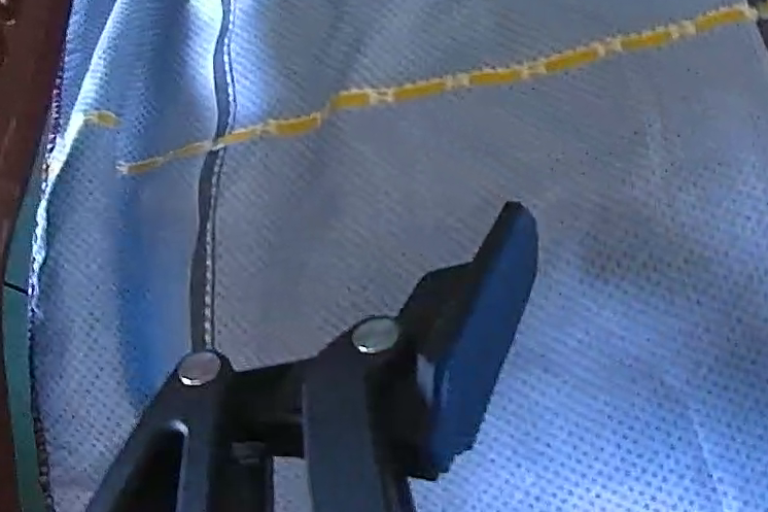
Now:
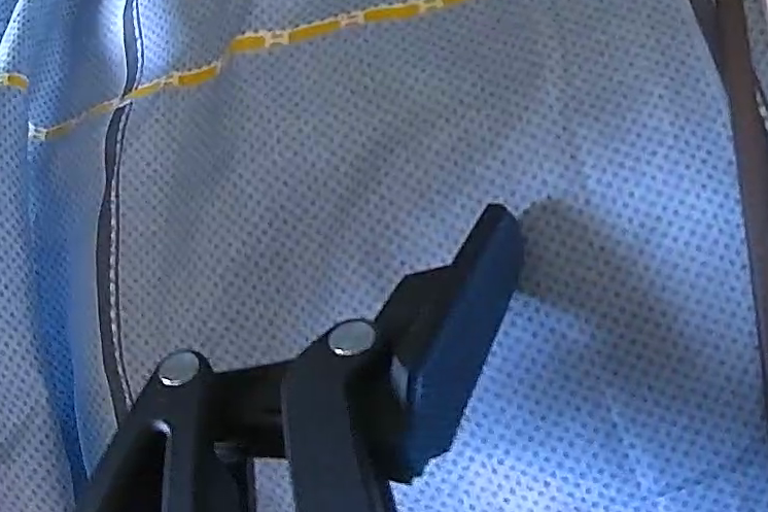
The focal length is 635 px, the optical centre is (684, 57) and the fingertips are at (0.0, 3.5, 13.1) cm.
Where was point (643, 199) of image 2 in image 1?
[737, 259]
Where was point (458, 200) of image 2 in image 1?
[563, 256]
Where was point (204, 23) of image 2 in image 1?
[302, 74]
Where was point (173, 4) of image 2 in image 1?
[268, 53]
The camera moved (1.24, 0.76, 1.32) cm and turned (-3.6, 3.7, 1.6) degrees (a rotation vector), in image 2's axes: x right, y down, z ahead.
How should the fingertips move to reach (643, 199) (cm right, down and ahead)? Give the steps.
Same point in image 1: (737, 259)
Lens distortion: small
Without the rotation = (737, 259) rotated by (3.6, -3.7, -1.6) degrees = (700, 214)
Shift in x = 700 - 643 = 57 px
Pixels from centre = 700 - 684 = 16 px
Depth = (focal length * move right - pixels from centre * move ahead) / shift = (635 * 1.24 - 16 * 1.32) / 57 = (787.4 - 21.12) / 57 = 766.28 / 57 = 13.4 cm
Right of the camera = (x - centre x) * depth / focal length = (643 - 684) * 13.4 / 635 = -0.9 cm
Down from the camera = (y - centre y) * depth / focal length = (199 - 57) * 13.4 / 635 = 3.0 cm
Offset = (right, down, depth) - fingertips = (-0.9, 3.0, 13.4) - (0.0, 3.5, 13.1) = (-0.9, -0.5, 0.3) cm
Between the fingers? yes
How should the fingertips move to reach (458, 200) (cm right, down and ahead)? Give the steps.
Same point in image 1: (563, 256)
Lens distortion: too large to triangulate
Depth ≈ 12.4 cm
Right of the camera ≈ -4.7 cm
Down from the camera ≈ 3.0 cm
Offset = (right, down, depth) - fingertips = (-4.7, 3.0, 12.4) - (0.0, 3.5, 13.1) = (-4.7, -0.5, -0.7) cm
Between the fingers? maybe
